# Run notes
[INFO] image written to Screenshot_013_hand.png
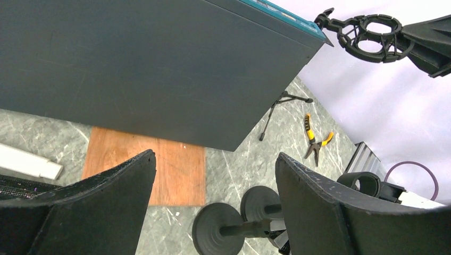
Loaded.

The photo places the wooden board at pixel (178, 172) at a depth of 17.8 inches.
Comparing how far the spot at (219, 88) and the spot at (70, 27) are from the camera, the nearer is the spot at (70, 27).
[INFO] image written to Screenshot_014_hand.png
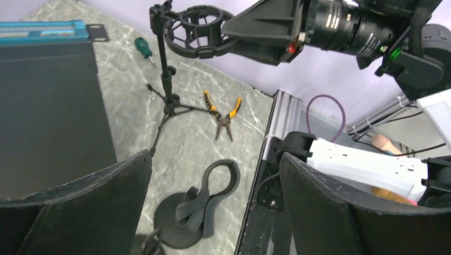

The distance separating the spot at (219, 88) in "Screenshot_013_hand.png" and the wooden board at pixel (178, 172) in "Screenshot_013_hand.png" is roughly 7.5 inches.
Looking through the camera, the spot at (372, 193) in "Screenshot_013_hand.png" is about 13.1 inches away.
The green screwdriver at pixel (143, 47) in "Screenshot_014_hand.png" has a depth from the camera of 24.9 inches.
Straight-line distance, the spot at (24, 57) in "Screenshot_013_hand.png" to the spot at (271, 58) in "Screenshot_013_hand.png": 12.9 inches.
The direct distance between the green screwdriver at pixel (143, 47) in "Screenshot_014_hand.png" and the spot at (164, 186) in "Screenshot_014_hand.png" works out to 15.3 inches.
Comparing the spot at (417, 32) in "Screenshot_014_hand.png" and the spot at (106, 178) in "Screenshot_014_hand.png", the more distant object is the spot at (417, 32) in "Screenshot_014_hand.png".
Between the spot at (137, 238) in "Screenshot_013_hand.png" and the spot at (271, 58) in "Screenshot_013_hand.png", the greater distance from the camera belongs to the spot at (271, 58) in "Screenshot_013_hand.png".
